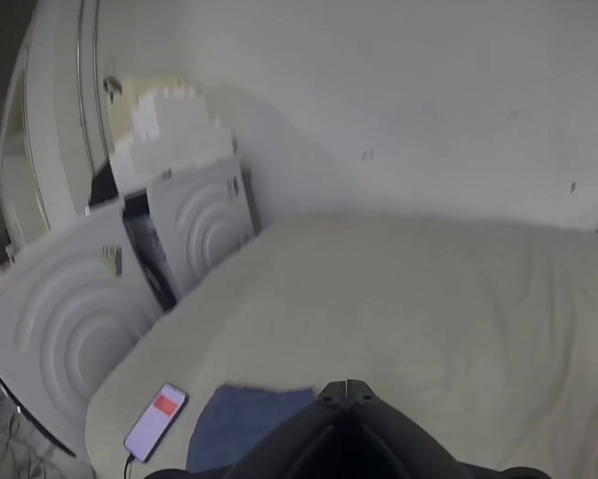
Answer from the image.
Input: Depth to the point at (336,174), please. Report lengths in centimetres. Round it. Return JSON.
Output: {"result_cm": 119}
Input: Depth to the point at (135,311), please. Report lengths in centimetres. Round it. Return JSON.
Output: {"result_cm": 71}
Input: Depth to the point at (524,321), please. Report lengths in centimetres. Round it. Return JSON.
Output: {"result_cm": 39}
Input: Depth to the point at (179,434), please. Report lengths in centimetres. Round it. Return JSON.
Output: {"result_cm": 34}
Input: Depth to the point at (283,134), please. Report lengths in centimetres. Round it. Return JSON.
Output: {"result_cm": 123}
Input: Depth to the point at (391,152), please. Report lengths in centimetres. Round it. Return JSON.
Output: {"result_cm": 105}
